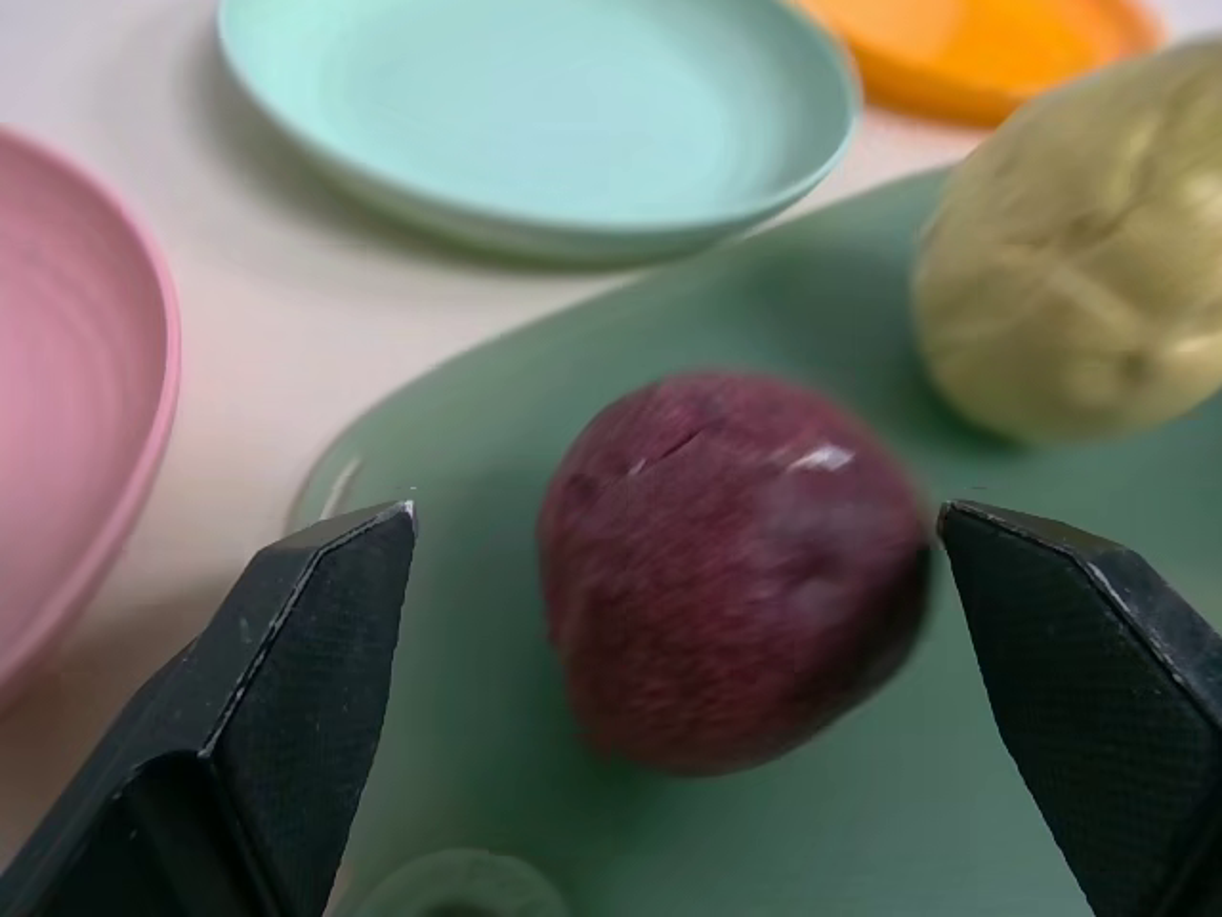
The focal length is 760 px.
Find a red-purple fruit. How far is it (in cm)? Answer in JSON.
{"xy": [736, 562], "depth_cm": 8.8}
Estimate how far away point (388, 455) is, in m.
0.155
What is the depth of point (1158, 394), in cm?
14.7
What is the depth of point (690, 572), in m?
0.089
